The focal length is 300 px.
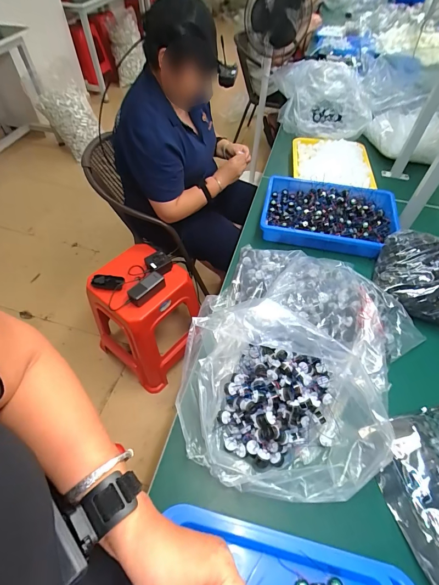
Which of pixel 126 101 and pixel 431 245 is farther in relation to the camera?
pixel 126 101

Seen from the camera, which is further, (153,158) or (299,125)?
(299,125)

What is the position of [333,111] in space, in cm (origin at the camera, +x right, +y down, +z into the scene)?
(49.4, -78.0, 131.5)

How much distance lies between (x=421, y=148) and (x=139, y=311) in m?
1.119

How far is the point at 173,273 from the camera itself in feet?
3.815

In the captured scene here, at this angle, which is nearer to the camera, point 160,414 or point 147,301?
point 147,301

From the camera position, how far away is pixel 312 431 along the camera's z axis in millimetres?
532

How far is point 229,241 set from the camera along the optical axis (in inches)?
51.19

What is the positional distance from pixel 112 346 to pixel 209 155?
0.923 meters

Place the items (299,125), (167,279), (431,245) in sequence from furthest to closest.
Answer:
(299,125)
(167,279)
(431,245)

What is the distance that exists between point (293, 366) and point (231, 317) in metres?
0.146

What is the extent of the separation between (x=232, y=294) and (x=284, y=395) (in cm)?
27.0

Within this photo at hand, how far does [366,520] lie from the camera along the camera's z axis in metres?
0.508

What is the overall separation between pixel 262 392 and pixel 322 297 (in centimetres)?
24.1

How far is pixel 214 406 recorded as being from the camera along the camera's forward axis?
54.6cm

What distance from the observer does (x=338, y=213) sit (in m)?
0.852

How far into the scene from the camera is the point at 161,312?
1.110 m

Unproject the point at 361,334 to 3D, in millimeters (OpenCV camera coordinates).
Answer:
(269, 80, 579)

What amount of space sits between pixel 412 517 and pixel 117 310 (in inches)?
35.95

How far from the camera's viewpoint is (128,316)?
104.7 centimetres

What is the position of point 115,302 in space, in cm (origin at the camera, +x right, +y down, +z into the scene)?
(-36.6, 3.4, 107.4)

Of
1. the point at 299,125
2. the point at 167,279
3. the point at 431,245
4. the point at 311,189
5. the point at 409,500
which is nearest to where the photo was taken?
the point at 409,500

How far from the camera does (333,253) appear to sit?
84.0cm
